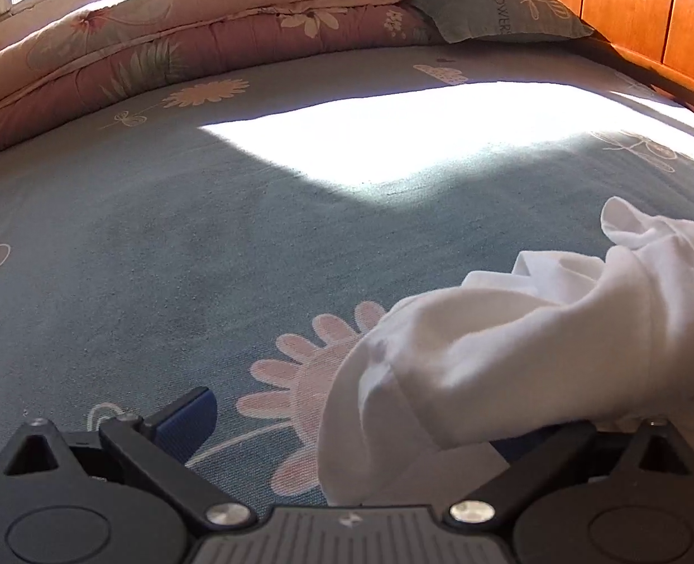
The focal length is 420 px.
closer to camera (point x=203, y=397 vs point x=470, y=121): point x=203, y=397
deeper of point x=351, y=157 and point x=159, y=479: point x=351, y=157
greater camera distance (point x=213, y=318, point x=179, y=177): point x=179, y=177
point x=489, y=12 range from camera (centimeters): 72
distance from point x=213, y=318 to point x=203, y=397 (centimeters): 14
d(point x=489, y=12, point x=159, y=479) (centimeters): 96
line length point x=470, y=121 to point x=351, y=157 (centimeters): 18
